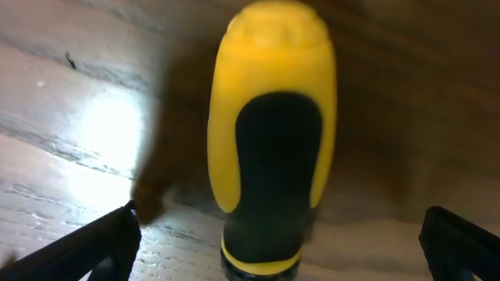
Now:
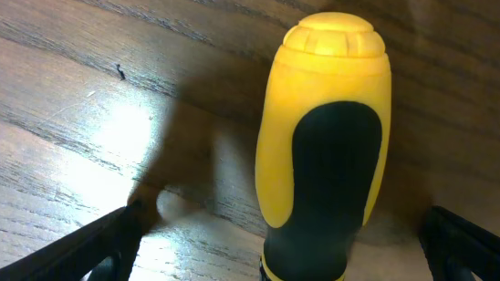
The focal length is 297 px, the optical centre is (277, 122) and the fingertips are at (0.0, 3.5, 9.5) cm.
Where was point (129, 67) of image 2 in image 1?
[78, 56]
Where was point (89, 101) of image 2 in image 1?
[40, 92]
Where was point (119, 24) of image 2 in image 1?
[63, 10]
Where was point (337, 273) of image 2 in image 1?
[290, 251]
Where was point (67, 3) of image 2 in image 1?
out of view
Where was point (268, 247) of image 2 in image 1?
[226, 231]
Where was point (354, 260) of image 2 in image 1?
[316, 238]
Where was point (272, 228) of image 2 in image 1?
[226, 214]
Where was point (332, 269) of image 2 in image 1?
[285, 248]
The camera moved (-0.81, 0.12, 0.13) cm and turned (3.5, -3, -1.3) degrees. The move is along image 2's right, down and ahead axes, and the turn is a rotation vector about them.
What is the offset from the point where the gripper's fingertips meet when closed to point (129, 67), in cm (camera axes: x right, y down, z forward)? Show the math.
Same point in image 1: (78, 56)
Lens distortion: small
Without the rotation = (78, 56) rotated by (-3.5, 3, 1.3) degrees = (103, 73)
Disparity in x = 103 - 129 = -26 px
Pixels from centre = 103 - 277 = -174 px
Depth = (focal length * move right - pixels from centre * move ahead) / disparity = (297 * (-0.81) - (-174) * 0.13) / (-26) = (-240.57 - (-22.62)) / (-26) = -217.95 / (-26) = 8.4 cm
Right of the camera = (x - centre x) * depth / focal length = (129 - 277) * 8.4 / 297 = -4.2 cm
Down from the camera = (y - centre y) * depth / focal length = (67 - 122) * 8.4 / 297 = -1.6 cm
From the fingertips = (right, down, depth) - fingertips = (-4.2, -1.6, 8.4) - (0.0, 3.5, 9.5) = (-4.2, -5.1, -1.1) cm
Between the fingers? no
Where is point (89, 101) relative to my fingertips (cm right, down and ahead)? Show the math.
Same point in image 1: (40, 92)
Lens distortion: small
Without the rotation = (40, 92) rotated by (-3.5, 3, 1.3) degrees = (66, 106)
Disparity in x = 66 - 89 = -23 px
Pixels from centre = 66 - 277 = -211 px
Depth = (focal length * move right - pixels from centre * move ahead) / disparity = (297 * (-0.81) - (-211) * 0.13) / (-23) = (-240.57 - (-27.43)) / (-23) = -213.14 / (-23) = 9.3 cm
Right of the camera = (x - centre x) * depth / focal length = (89 - 277) * 9.3 / 297 = -5.9 cm
Down from the camera = (y - centre y) * depth / focal length = (101 - 122) * 9.3 / 297 = -0.7 cm
From the fingertips = (right, down, depth) - fingertips = (-5.9, -0.7, 9.3) - (0.0, 3.5, 9.5) = (-5.9, -4.2, -0.2) cm
Between the fingers? no
